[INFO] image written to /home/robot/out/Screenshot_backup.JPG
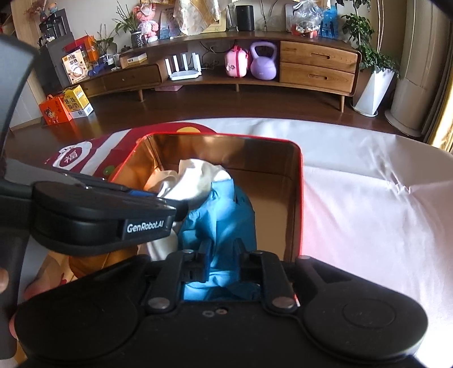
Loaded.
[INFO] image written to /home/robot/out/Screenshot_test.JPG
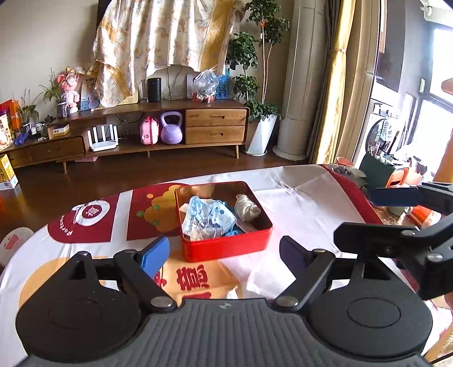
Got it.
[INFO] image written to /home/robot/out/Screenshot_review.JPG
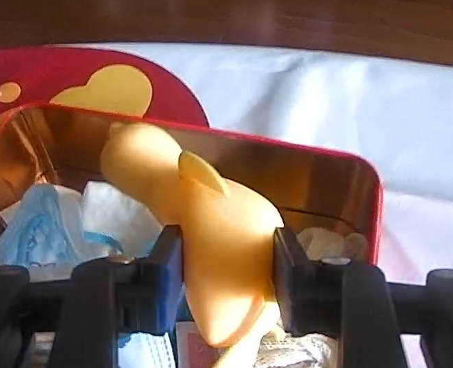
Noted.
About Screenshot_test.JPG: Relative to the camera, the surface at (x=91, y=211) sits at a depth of 478mm.
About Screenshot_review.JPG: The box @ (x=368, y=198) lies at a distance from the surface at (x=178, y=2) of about 1176mm.
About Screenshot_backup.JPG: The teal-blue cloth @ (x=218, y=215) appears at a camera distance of 159mm.
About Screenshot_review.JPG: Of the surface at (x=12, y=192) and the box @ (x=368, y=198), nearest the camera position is the box @ (x=368, y=198).
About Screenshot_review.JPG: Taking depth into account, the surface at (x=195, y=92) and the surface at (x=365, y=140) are 115mm apart.
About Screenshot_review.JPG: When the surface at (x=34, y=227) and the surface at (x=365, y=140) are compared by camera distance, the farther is the surface at (x=365, y=140).
